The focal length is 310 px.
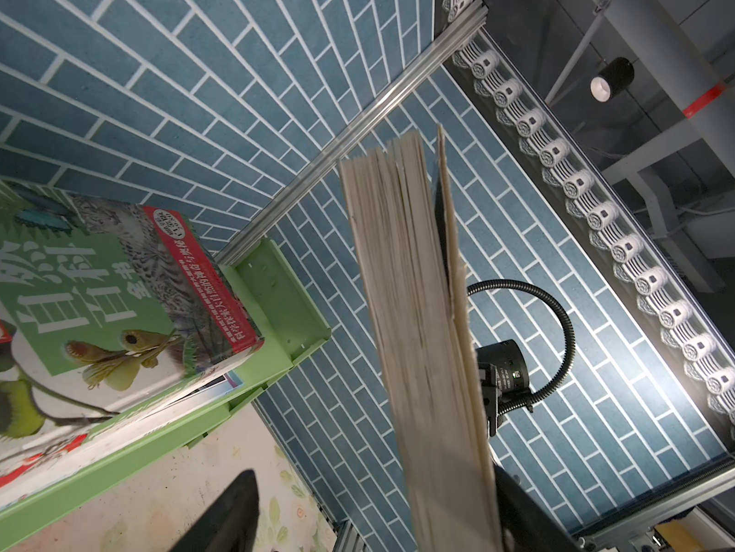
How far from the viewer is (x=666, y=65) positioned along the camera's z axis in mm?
1679

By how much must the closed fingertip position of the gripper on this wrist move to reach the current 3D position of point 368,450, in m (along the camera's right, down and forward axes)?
(0.003, 0.369, 0.689)

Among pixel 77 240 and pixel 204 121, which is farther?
pixel 204 121

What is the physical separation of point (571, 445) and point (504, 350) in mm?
523

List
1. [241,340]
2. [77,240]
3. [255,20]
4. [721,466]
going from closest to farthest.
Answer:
[77,240] < [241,340] < [255,20] < [721,466]

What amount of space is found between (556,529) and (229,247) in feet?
2.900

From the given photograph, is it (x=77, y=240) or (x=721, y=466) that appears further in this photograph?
(x=721, y=466)

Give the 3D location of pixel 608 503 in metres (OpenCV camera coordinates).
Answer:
(0.554, 0.485, 0.665)

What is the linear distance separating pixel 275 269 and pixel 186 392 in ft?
0.902

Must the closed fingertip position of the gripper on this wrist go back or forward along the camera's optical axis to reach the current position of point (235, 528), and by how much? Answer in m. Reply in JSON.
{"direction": "back", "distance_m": 0.027}

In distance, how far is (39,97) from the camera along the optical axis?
338mm

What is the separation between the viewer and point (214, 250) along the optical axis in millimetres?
817

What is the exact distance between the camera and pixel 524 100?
69.2cm

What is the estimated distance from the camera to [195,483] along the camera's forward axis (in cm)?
53.7

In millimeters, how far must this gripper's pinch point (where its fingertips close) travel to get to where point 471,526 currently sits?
31

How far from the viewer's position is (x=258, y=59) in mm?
472

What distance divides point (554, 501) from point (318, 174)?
92.8 cm

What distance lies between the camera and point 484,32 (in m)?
0.712

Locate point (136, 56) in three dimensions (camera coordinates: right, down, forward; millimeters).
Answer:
(-259, -228, 369)

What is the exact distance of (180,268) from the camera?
1.062 ft

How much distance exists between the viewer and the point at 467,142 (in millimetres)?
719

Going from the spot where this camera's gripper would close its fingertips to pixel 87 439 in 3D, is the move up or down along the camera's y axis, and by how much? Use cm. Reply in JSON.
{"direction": "down", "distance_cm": 3.4}

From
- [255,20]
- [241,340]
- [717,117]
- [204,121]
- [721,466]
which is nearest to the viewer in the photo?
[241,340]

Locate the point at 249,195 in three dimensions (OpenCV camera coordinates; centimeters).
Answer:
(-27.1, -16.7, 72.3)

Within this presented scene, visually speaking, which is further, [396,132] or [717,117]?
[717,117]

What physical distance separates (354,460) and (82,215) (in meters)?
0.757

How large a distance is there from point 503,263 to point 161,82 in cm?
66.8
